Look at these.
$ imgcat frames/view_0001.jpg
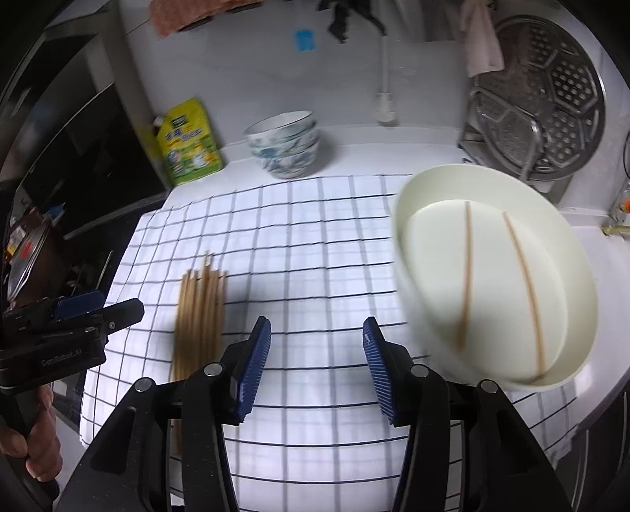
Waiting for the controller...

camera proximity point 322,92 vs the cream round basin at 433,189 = cream round basin at 433,189
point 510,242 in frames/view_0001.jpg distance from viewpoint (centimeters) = 25.1
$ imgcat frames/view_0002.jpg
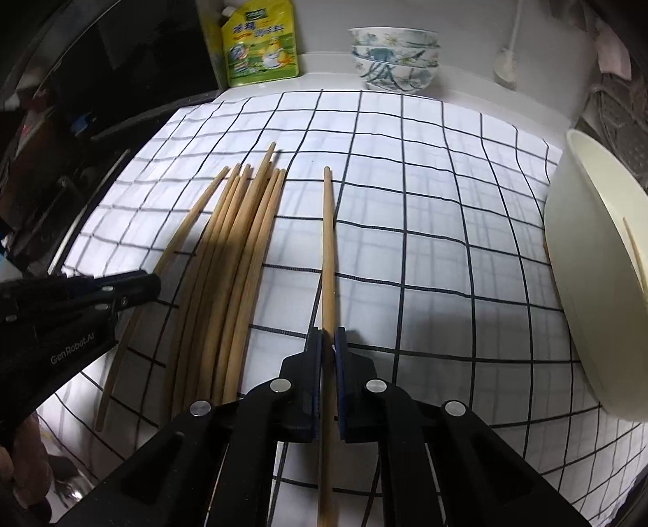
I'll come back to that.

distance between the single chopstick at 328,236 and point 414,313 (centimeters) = 7.1
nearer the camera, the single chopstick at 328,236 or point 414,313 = point 414,313
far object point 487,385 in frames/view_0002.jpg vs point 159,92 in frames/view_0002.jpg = point 159,92 in frames/view_0002.jpg
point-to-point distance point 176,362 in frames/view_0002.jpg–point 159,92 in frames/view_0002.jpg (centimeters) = 49.8
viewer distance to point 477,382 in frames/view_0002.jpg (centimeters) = 11.1
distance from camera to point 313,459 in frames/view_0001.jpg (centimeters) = 17.2
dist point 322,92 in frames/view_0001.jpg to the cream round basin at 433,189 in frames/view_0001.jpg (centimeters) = 29.3
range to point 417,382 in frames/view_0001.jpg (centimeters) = 7.0
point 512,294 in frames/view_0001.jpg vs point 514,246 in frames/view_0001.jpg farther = point 514,246 in frames/view_0001.jpg
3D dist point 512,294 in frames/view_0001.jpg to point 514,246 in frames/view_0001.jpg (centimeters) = 8.0
